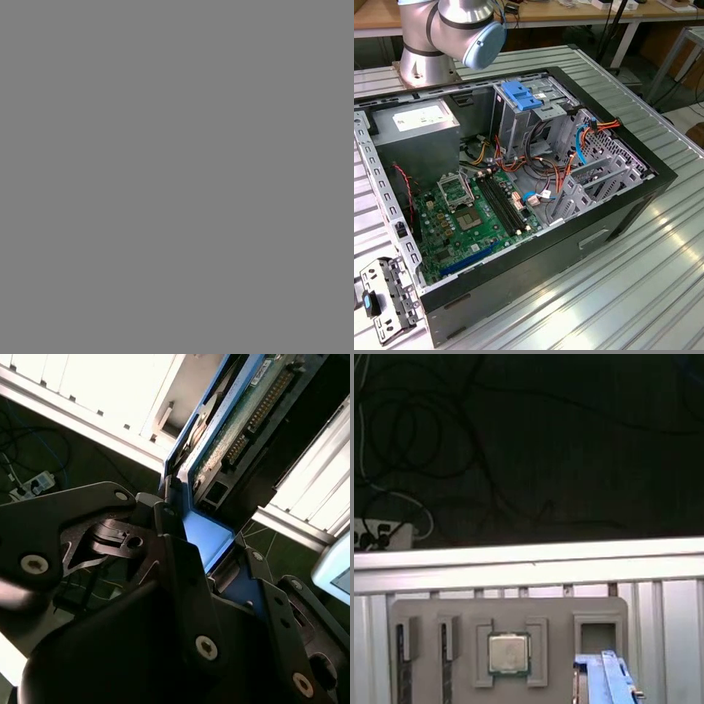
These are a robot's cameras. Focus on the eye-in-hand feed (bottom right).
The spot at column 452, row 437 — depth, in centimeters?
131.9
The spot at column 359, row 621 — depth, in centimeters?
44.4
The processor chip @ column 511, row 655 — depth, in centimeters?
40.8
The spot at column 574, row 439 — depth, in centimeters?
128.5
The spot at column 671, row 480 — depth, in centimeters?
125.4
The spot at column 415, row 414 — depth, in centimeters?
133.5
